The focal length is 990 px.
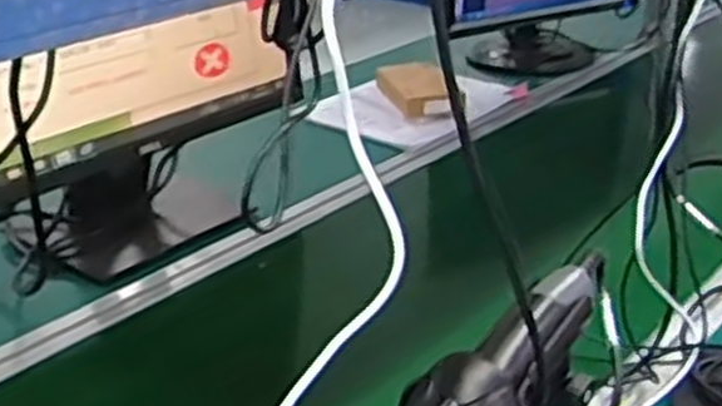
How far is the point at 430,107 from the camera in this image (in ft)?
4.760

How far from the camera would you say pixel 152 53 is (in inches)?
41.85

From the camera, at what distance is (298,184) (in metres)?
1.159

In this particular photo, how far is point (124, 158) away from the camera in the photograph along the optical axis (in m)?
1.129

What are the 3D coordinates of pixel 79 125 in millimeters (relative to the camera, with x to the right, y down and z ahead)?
(-279, -76, 1010)

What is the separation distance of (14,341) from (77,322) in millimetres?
58

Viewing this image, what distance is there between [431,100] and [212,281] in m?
0.512

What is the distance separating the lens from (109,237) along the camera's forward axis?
1.103 metres

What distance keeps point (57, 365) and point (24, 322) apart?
0.097 meters

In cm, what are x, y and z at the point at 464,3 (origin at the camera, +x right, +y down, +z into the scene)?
(17.1, -32.5, 162.8)

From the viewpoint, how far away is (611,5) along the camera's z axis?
178.3 centimetres

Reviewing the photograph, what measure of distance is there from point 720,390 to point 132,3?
1.784 feet

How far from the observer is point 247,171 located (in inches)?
44.93

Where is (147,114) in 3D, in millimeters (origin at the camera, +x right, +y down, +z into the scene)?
(-225, -92, 1069)

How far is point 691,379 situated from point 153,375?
56.7 cm

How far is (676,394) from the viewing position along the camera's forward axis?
0.781 metres

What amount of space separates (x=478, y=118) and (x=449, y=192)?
13.8cm

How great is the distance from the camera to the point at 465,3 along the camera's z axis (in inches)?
64.09
